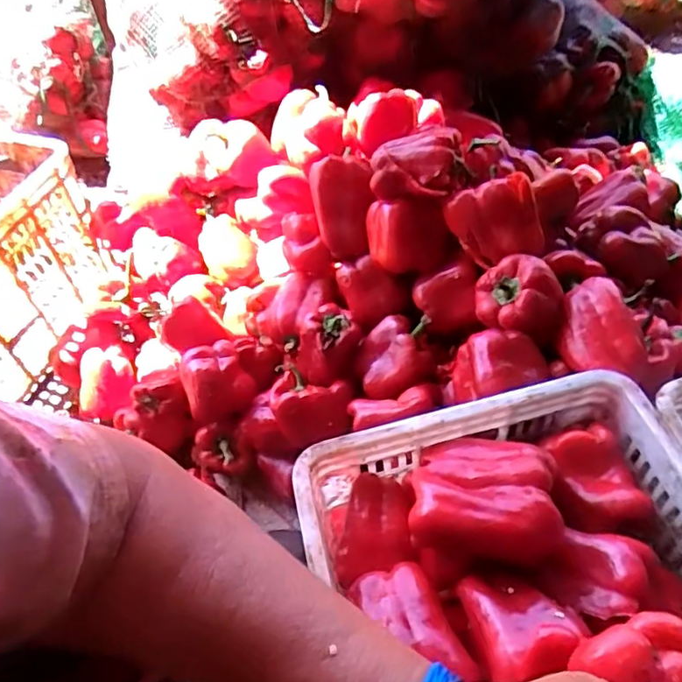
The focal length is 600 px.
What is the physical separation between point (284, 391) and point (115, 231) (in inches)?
18.52

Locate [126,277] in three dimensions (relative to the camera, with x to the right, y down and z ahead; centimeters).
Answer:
(-34.4, -10.1, 96.1)

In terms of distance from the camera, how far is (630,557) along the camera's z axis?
51.2 centimetres

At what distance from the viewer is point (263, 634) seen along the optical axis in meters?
0.273

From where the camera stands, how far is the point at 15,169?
1.133m

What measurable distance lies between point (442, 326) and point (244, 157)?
423mm

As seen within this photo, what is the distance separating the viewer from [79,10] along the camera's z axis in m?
1.308

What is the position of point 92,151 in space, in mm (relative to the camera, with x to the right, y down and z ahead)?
(-522, -399, 1266)

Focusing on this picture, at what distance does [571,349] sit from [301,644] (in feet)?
1.627

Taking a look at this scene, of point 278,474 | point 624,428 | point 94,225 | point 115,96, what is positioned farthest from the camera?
point 115,96

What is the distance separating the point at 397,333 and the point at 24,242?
621mm

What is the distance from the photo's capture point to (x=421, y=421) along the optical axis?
58.5 centimetres

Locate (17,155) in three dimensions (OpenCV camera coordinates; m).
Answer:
(-0.603, -0.345, 1.125)

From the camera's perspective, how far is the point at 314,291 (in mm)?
790

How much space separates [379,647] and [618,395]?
431 mm

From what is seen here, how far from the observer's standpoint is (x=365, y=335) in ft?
2.476

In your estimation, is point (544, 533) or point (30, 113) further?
point (30, 113)

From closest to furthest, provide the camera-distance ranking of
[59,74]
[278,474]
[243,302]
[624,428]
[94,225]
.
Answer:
[624,428]
[278,474]
[243,302]
[94,225]
[59,74]

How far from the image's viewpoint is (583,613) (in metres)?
0.509

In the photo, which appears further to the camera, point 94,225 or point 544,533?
point 94,225

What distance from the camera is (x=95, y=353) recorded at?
918 millimetres

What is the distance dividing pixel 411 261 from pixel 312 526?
0.341 m

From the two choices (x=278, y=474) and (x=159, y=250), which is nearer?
(x=278, y=474)
